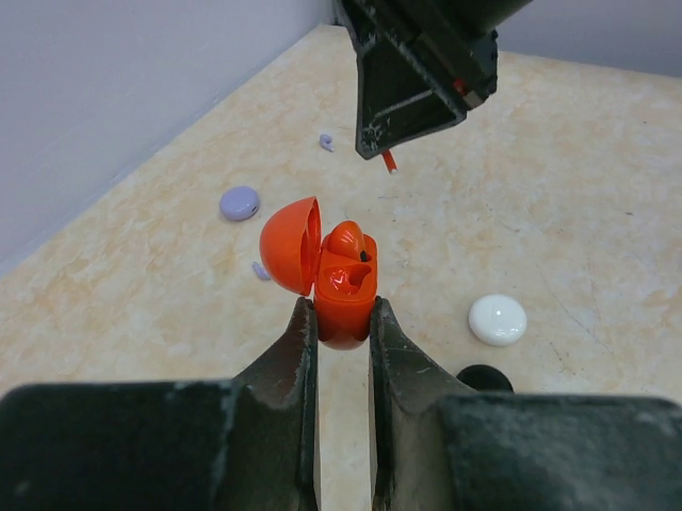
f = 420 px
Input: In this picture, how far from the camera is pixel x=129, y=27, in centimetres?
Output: 54.7 centimetres from the camera.
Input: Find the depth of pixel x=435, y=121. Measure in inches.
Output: Depth: 9.1 inches.
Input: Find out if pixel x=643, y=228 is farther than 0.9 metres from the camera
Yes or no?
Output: No
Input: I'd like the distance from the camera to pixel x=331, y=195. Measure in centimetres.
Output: Roughly 52.1 centimetres.
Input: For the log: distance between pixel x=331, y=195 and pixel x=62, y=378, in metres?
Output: About 0.351 metres, straight-line.
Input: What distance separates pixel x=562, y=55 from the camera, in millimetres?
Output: 660 millimetres, roughly.
